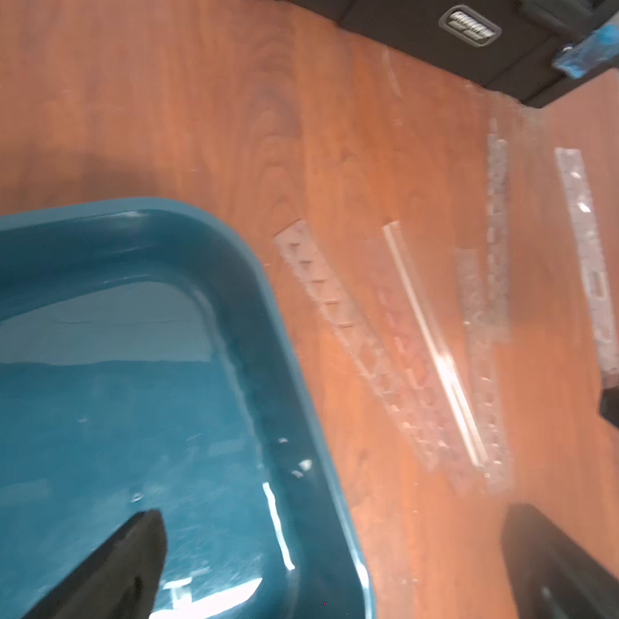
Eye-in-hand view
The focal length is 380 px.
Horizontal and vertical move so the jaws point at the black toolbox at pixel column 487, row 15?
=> 12.3 cm right, then 14.5 cm up.
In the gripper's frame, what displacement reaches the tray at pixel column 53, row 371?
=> 14.2 cm left, then 2.6 cm down, then 9.3 cm forward.
